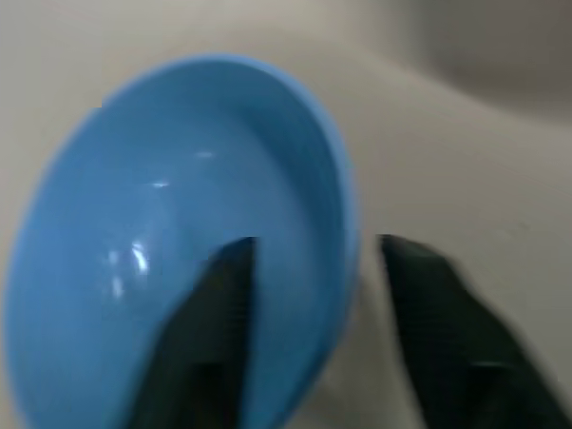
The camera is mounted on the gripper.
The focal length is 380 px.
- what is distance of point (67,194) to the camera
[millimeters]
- Around 162 mm.
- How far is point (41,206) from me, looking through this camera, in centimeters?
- About 16.0 cm from the camera.
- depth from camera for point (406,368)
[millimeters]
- Roughly 82 mm from the viewpoint.
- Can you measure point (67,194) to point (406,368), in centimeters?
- Straight line: 15.2 cm.
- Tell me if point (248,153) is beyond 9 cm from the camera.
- yes
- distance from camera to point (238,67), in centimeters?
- The camera is 11.8 cm from point (238,67).
